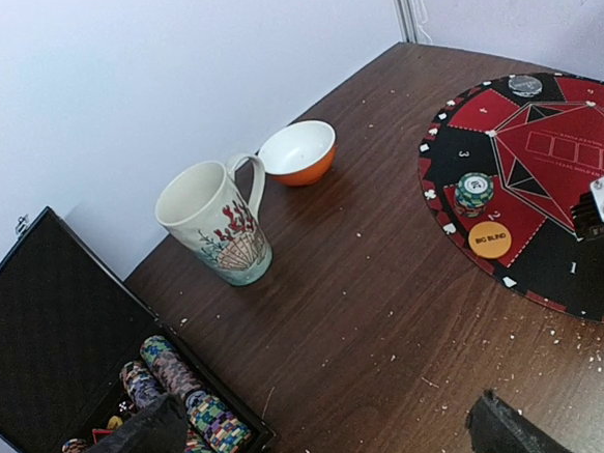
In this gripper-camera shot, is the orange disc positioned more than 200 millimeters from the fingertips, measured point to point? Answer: Yes
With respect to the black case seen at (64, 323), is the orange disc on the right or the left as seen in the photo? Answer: right
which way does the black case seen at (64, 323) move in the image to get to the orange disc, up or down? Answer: up
